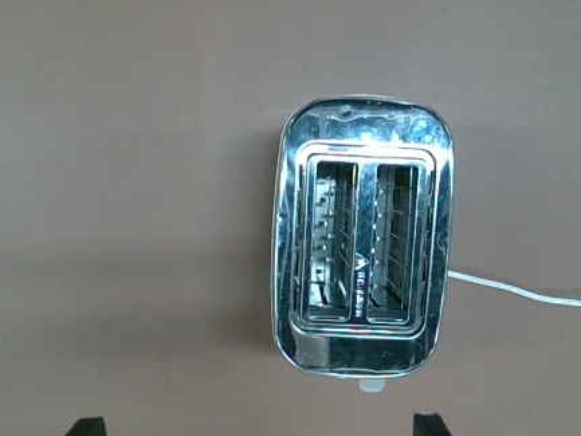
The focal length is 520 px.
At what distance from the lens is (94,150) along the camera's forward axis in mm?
623

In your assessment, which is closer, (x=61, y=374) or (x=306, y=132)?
(x=306, y=132)

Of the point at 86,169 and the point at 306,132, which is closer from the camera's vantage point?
the point at 306,132

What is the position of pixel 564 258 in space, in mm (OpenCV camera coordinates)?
(337, 50, 633)

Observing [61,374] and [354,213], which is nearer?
[354,213]

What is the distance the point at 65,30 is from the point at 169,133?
17.0 centimetres

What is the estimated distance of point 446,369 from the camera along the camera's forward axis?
2.119 ft

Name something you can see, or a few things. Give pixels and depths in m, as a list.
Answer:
- metal-topped toaster (365,242): 0.457 m

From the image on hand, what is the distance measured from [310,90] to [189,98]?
143 mm

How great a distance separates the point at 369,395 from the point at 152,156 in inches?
15.74

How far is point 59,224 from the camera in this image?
629 millimetres

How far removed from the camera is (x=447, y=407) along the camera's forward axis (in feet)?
2.132

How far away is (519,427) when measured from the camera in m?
0.651

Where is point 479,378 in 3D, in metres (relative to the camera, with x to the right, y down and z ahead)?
(0.239, 0.204, 0.646)

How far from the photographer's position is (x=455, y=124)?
62.1 cm

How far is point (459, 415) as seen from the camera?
650 mm

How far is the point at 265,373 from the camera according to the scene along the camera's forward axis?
64.7cm

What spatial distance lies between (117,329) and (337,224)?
310 millimetres
